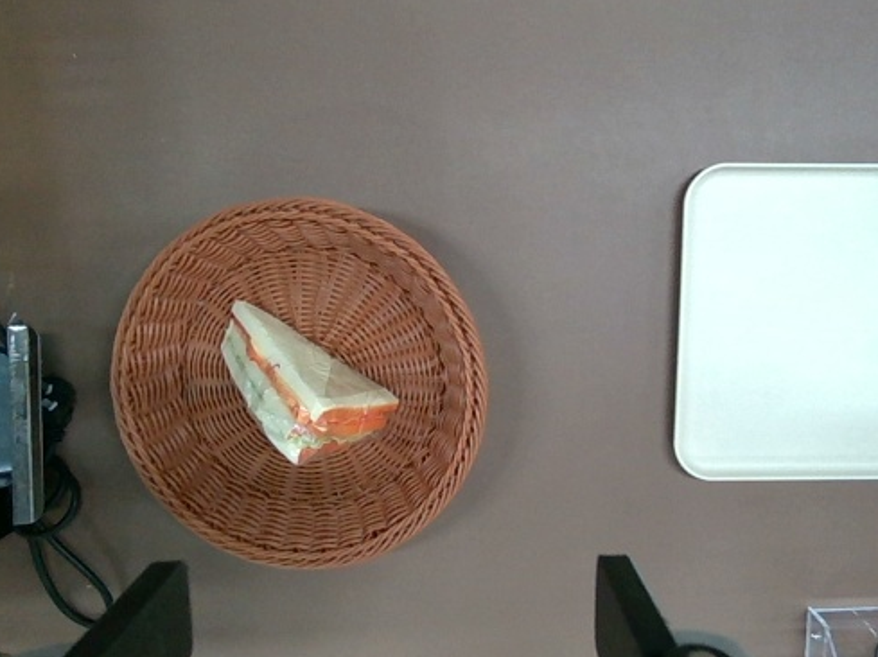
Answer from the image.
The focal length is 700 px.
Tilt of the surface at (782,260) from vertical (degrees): 90
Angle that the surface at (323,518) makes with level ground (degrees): 50
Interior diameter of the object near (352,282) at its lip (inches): 10.8
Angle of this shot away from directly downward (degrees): 8
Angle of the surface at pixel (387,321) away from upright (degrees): 88
